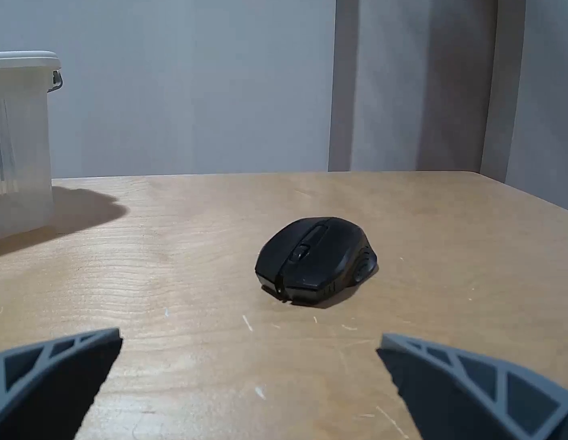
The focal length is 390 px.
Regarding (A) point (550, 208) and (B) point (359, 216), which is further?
(A) point (550, 208)

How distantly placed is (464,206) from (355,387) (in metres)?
0.350

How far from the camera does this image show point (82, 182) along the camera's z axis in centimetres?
53.3

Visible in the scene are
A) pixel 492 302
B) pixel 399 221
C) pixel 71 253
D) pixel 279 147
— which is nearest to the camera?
pixel 492 302

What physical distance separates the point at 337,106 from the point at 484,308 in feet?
4.873

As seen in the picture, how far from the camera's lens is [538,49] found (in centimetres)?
150.8

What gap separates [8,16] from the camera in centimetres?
127.9

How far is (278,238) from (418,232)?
0.170m

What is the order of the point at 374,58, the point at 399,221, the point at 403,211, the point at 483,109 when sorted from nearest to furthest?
the point at 399,221 < the point at 403,211 < the point at 374,58 < the point at 483,109

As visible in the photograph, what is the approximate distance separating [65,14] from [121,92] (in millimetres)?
357

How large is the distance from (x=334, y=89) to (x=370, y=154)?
326 mm

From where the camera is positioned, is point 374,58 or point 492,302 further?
point 374,58

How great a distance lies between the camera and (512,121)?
160.2cm

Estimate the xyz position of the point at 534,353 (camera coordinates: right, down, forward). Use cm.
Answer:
(14.1, 7.4, 21.0)

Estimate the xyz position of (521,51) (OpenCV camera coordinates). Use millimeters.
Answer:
(970, -682, 1517)

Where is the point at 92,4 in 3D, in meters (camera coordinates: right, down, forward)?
(-0.704, -0.809, 1.328)

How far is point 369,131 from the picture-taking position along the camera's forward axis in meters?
1.697

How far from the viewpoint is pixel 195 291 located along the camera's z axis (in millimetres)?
264

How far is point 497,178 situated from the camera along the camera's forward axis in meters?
1.714

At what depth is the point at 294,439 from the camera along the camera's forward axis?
0.504ft

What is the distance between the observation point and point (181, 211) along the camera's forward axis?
429 millimetres

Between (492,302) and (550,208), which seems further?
(550,208)

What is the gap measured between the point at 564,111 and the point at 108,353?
2037 mm
